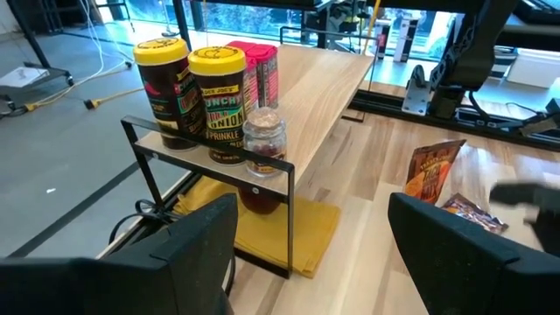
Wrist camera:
> To avoid a collision with the yellow cloth at <261, 236>, should the gripper sidestep left or right?
(a) right
(b) left
(a)
> Express, in the camera's frame, the shift needed to bring the jar at <265, 139> to the location of the yellow cloth at <261, 236>: left/right, up/down, forward/back.
(a) 15 millimeters to the left, 124 millimeters up, 140 millimeters forward
(b) 15 millimeters to the left, 124 millimeters down, 140 millimeters forward
(b)
